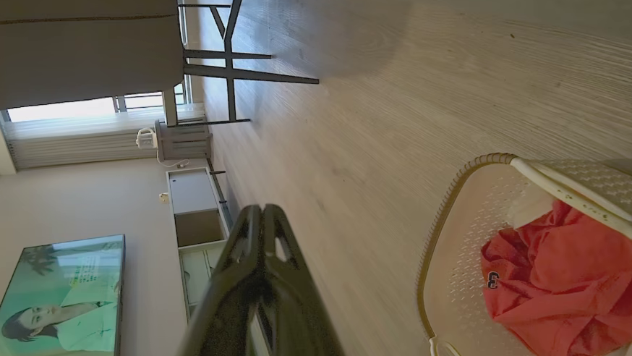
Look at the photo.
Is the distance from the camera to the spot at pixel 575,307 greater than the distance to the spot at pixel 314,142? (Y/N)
N
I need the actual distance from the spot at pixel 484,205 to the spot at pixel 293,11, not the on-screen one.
about 1.02 metres
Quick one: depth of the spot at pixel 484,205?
about 0.47 metres
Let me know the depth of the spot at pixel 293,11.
about 1.24 metres
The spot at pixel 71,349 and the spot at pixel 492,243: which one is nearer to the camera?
the spot at pixel 492,243
